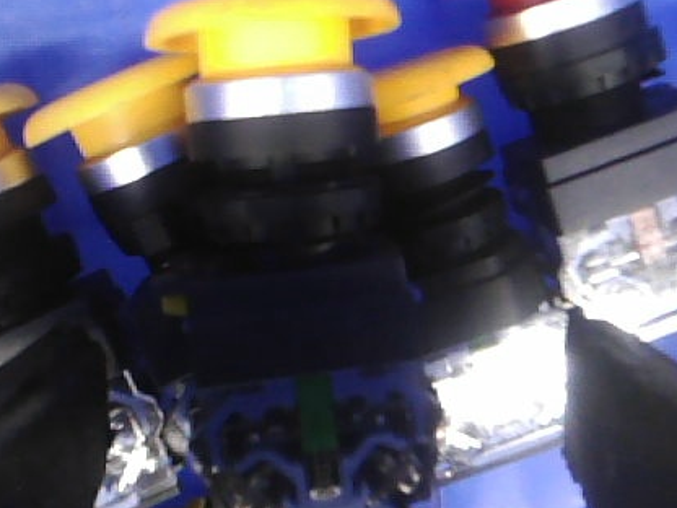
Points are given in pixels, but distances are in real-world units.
The distance from pixel 381,243 to pixel 365,2 is 3.4 centimetres.
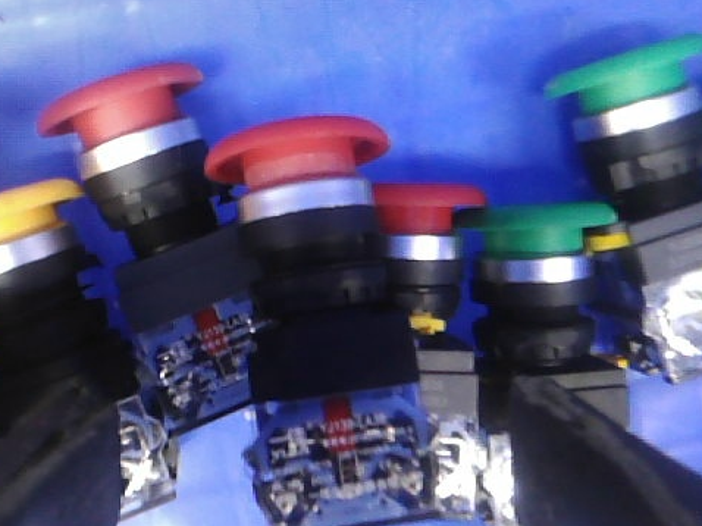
The distance from pixel 511,224 to pixel 68,303 is 9.9 centimetres.
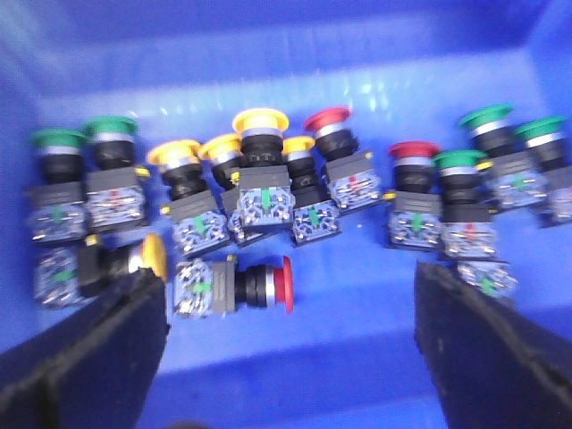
The distance from pixel 127,208 to pixel 112,308 is 21.9 centimetres.
